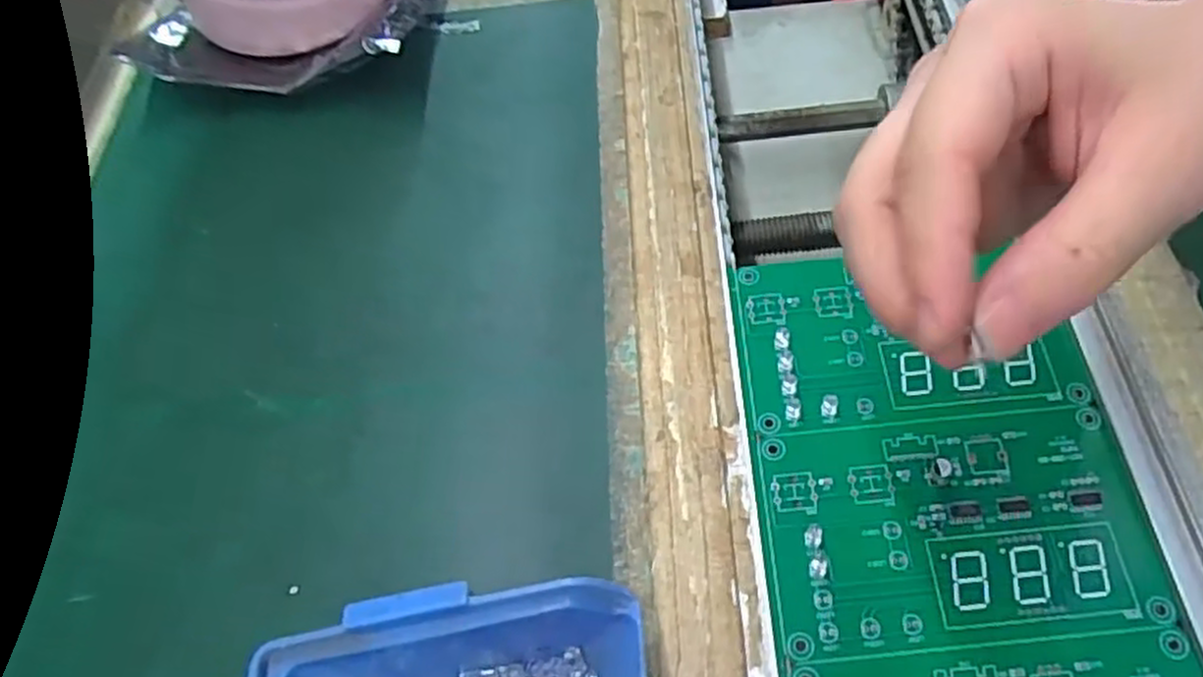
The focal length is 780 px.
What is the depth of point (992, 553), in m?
0.258
